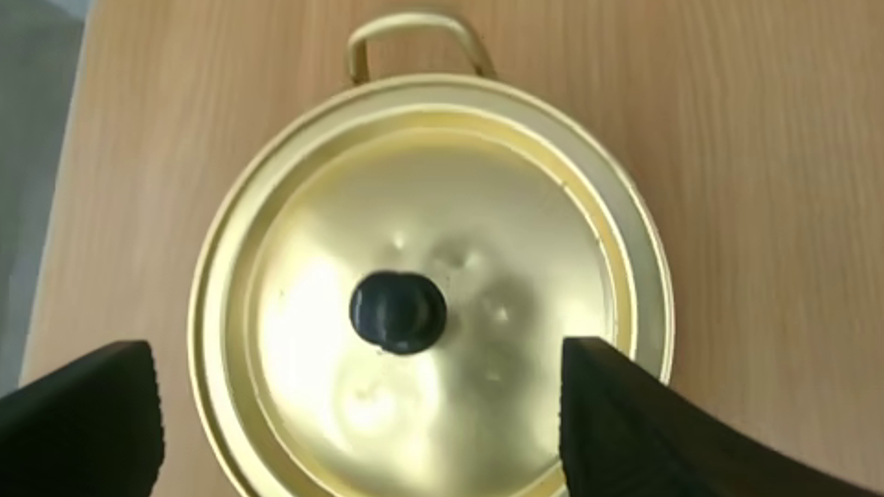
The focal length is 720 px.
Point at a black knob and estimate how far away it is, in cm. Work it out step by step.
Location: (395, 307)
Edge pixels: (349, 313), (445, 313)
Apparent span = 445 − 349 = 96 px
Real span ≈ 3.2 cm
Depth = focal length × real span / apparent span = 720 × 3.2 / 96 = 24.0 cm
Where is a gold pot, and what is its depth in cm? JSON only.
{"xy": [379, 409], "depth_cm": 23.9}
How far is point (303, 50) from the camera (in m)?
0.373
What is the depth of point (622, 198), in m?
0.238
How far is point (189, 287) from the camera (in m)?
0.358
